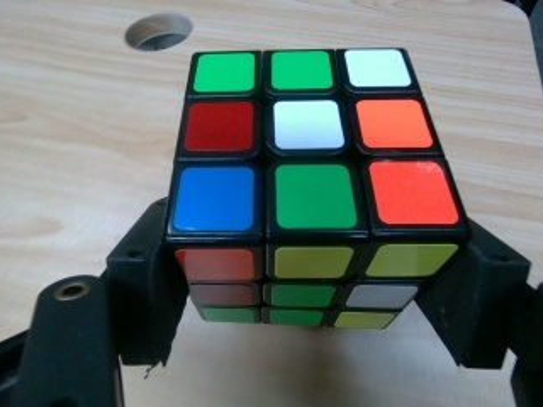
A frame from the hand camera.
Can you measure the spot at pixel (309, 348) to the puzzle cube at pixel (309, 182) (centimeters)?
around 9.2 cm
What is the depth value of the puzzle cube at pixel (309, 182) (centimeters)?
around 6.7 cm
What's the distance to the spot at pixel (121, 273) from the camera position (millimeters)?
around 63 mm
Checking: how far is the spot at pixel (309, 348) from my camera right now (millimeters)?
around 138 mm
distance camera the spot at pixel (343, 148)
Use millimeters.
around 69 mm
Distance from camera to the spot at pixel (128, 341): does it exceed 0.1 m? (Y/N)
N
